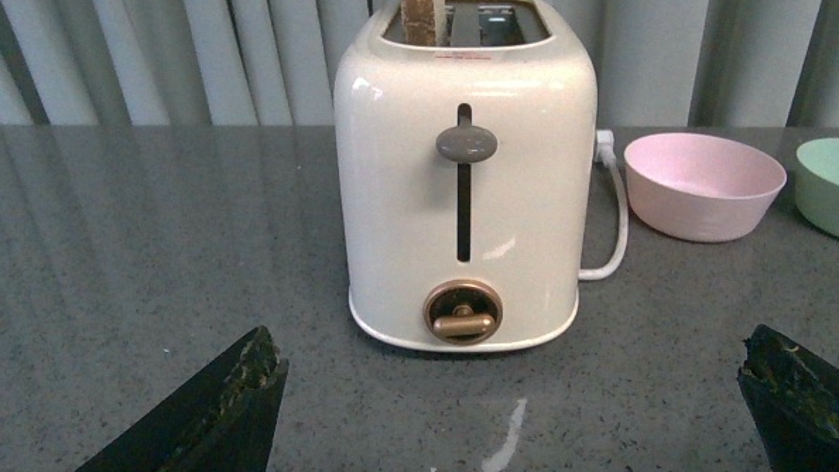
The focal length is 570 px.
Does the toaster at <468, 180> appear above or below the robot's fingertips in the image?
above

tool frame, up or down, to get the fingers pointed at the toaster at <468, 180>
down

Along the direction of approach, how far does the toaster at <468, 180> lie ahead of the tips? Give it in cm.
13.3 cm

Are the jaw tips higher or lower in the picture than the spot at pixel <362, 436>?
higher

